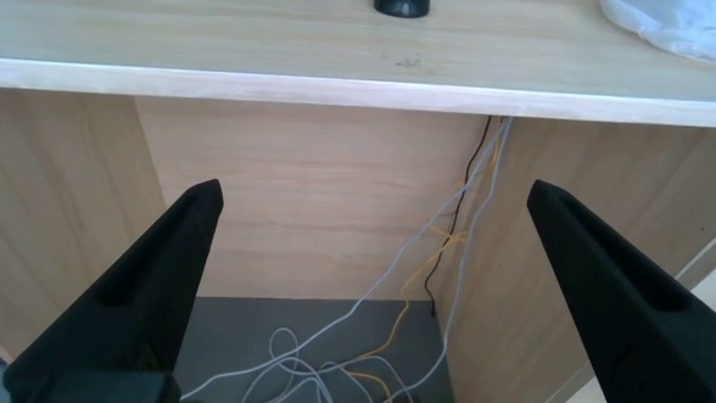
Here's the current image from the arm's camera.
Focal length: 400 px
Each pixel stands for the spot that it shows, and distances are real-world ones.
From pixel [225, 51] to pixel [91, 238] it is 0.544 metres.
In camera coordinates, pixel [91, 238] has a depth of 0.643 metres.
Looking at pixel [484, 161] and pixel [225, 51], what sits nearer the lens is pixel [225, 51].
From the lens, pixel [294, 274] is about 1.158 metres away.
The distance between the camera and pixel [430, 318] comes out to 1.212 metres.
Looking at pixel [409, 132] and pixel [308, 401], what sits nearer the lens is pixel [409, 132].
